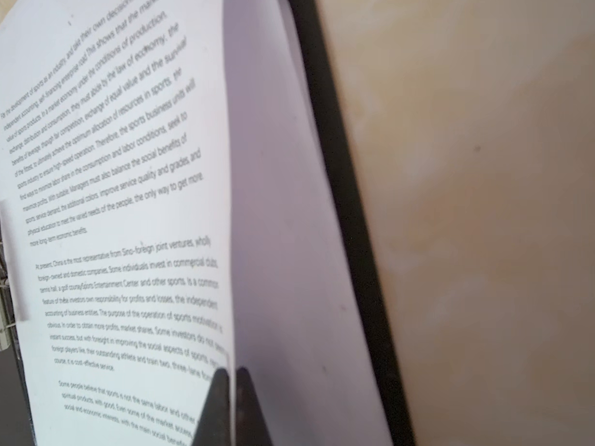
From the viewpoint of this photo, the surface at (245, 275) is 10 centimetres away.
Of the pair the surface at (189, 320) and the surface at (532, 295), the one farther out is the surface at (189, 320).
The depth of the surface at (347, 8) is 8 centimetres.
